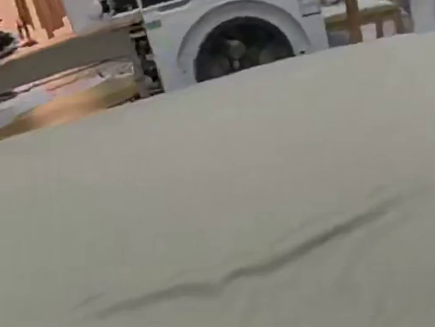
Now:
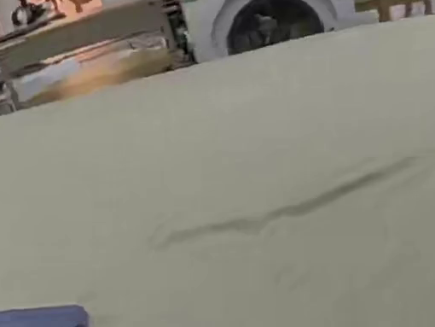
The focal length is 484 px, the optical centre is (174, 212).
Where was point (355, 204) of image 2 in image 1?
[330, 258]
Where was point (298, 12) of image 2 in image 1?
[266, 35]
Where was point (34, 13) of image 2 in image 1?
[3, 41]
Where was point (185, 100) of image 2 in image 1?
[147, 134]
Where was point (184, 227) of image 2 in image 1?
[138, 288]
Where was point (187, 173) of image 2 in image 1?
[144, 221]
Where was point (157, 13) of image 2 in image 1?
[123, 39]
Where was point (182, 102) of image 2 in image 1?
[144, 137]
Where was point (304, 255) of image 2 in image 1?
[271, 325]
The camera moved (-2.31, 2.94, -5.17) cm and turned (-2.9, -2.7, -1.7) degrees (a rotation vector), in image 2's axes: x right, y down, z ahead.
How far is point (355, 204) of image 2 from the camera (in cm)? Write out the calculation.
Match in image 1: (330, 258)
Lens distortion: too large to triangulate
Estimated depth ≈ 41.9 cm
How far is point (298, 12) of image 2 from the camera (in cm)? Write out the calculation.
Match in image 1: (266, 35)
Lens distortion: too large to triangulate
Estimated depth ≈ 153.6 cm
